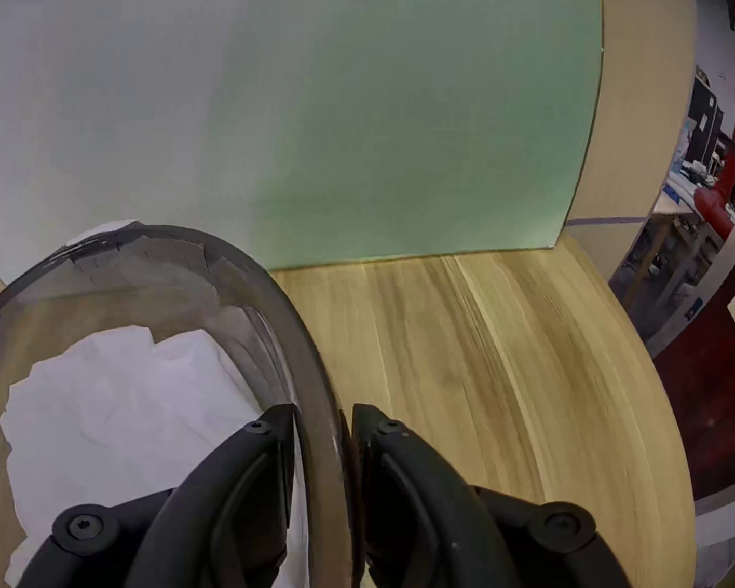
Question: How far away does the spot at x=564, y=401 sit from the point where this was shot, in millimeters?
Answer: Its depth is about 291 mm.

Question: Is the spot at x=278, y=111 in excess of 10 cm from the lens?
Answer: Yes.

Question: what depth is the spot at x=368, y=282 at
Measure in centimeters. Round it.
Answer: 41 cm.

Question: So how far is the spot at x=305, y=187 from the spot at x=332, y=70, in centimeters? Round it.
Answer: 14 cm or so.

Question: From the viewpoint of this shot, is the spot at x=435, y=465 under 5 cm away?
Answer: No.

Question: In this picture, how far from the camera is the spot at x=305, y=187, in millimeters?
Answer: It's 337 mm away.

